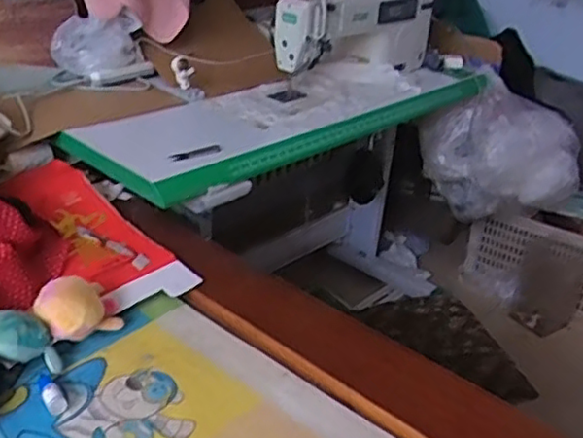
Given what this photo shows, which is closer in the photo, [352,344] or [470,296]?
[352,344]

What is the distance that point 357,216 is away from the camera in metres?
1.995

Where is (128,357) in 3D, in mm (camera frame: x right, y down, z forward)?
(-207, 176, 814)

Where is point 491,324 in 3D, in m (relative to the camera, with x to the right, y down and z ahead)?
(0.622, 0.329, 2.049)

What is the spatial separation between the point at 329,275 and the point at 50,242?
3.848 feet

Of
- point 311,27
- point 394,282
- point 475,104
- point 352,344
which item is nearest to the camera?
point 352,344

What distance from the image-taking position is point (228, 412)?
73.9 centimetres

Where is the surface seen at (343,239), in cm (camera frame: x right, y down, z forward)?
(16.1, 6.5, 202.8)

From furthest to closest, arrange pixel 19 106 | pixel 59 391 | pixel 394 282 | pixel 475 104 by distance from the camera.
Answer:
pixel 394 282
pixel 475 104
pixel 19 106
pixel 59 391

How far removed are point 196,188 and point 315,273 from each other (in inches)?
38.99

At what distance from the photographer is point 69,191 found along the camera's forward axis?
1075 mm

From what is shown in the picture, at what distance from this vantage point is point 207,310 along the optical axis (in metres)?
0.881

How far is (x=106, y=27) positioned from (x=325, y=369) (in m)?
0.909

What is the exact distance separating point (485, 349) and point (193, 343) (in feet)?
1.612

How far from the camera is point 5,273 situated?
2.708 ft

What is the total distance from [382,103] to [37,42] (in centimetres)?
73.0

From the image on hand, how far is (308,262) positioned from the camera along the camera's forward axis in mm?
2017

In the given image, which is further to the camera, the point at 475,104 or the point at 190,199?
the point at 475,104

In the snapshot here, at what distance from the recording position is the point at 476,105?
5.357 ft

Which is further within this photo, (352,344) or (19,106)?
(19,106)

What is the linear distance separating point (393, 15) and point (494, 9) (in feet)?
4.353

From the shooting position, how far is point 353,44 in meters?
1.544

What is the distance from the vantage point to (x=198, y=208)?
1.087 m
